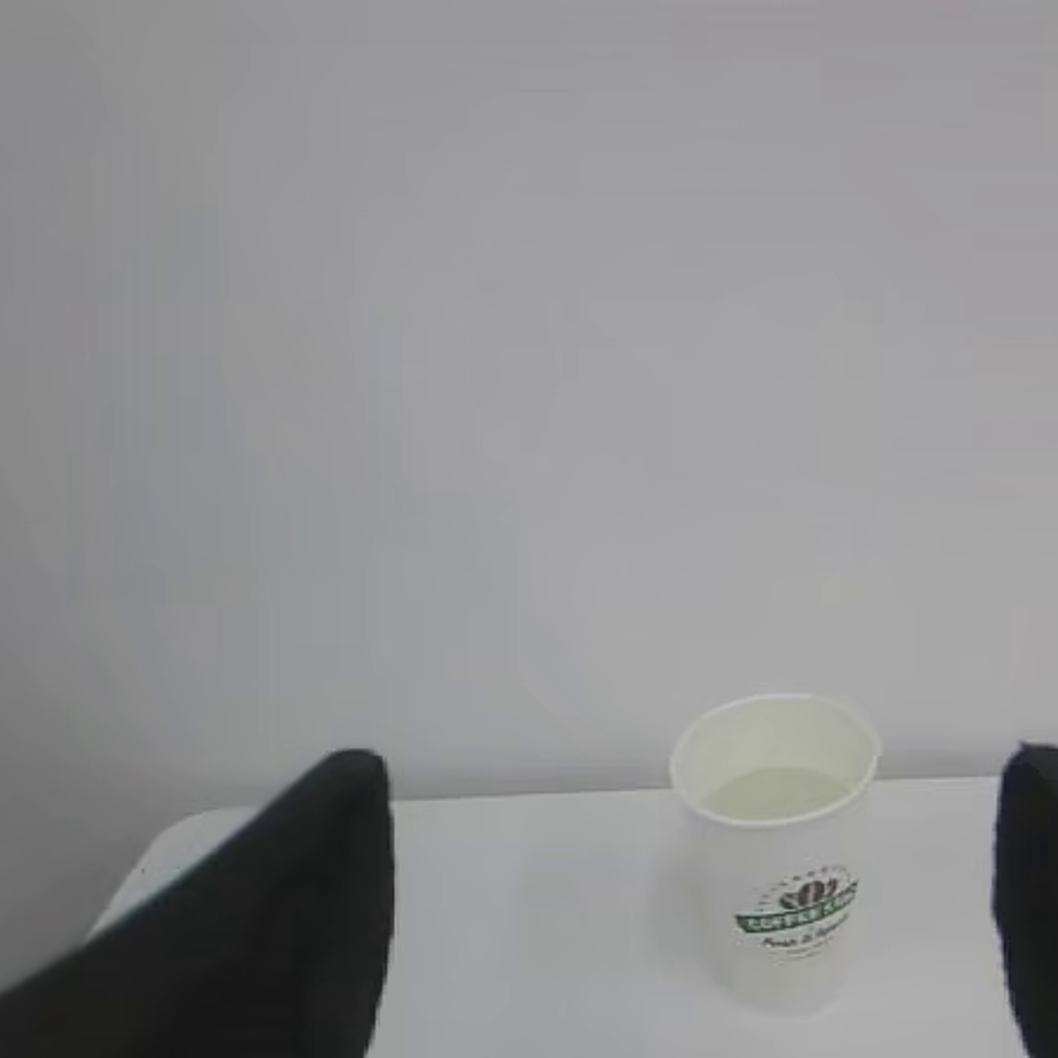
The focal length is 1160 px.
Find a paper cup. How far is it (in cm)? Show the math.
Pixel: (780, 853)
Endpoints: (743, 999), (783, 695)
Span in the image = √((783 - 743)² + (999 - 695)²) = 307 px
Physical span ≈ 12.9 cm
Distance from the camera = focal length · physical span / span in the image = 1160 · 12.9 / 307 = 48.7 cm
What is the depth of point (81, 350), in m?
0.560
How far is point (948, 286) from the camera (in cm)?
52.9
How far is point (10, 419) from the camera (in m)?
0.579
